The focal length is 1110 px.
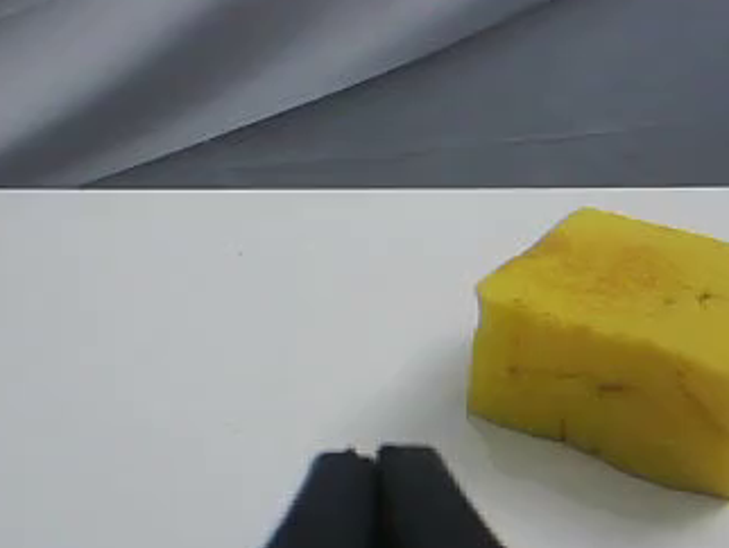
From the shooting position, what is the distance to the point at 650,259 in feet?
1.575

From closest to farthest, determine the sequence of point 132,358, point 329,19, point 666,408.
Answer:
point 666,408, point 132,358, point 329,19

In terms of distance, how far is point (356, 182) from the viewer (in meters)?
1.167

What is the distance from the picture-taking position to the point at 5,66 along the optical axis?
1.071 meters

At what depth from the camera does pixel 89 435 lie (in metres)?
0.475

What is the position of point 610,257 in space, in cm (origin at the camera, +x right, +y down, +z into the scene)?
(10.6, -0.7, 48.3)

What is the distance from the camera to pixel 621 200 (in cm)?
67.0

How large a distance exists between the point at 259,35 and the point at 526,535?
2.447 feet

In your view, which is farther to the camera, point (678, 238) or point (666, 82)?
point (666, 82)

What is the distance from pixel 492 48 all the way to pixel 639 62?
14.6cm

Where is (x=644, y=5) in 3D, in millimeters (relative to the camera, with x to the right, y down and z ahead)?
(268, -257, 1073)

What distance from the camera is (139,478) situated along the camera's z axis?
449 millimetres

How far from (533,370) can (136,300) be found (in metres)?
0.227

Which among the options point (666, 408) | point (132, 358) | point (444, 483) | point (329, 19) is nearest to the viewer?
point (444, 483)

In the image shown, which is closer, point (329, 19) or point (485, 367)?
point (485, 367)

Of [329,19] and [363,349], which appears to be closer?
[363,349]

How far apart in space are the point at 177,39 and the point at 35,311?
54.5 cm

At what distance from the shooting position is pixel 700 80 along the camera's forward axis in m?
1.111

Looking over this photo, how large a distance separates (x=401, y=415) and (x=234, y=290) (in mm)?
144

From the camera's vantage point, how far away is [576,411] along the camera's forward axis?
17.74 inches

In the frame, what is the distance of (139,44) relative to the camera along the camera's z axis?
1.063 m

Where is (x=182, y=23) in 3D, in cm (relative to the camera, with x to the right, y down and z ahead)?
(-17.2, -23.6, 105.4)

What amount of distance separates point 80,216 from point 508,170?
58.6 centimetres
